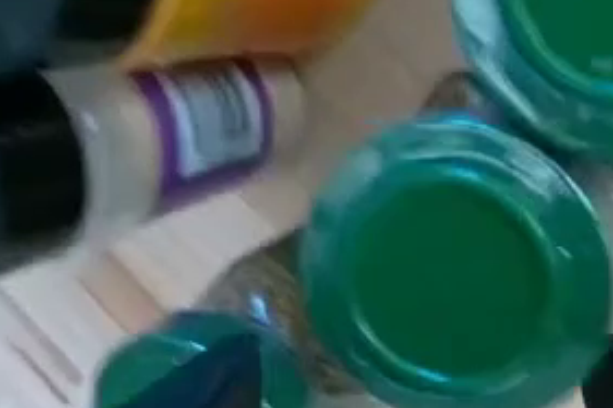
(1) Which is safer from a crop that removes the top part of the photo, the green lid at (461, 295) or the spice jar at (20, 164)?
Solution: the green lid
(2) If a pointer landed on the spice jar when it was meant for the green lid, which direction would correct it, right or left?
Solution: right
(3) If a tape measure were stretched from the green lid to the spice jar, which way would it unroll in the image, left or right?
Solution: left
